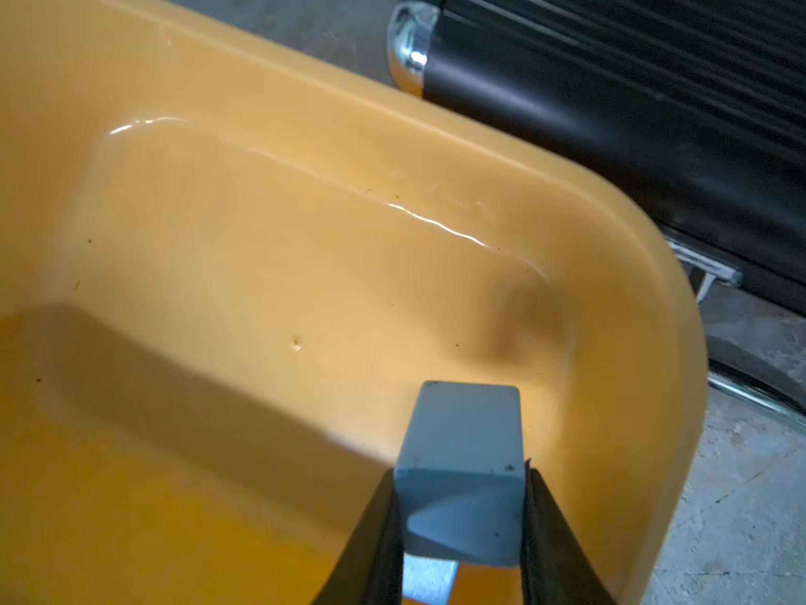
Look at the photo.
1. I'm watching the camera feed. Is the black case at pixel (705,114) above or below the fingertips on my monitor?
Above.
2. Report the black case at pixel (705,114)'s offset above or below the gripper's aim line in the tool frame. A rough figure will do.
85 mm up.
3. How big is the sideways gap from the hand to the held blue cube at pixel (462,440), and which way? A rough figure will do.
1 mm to the right.
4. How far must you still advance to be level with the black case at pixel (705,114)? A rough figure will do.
About 24 mm.
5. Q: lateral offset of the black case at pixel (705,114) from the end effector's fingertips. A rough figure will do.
55 mm to the right.
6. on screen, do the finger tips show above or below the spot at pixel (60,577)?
Above.
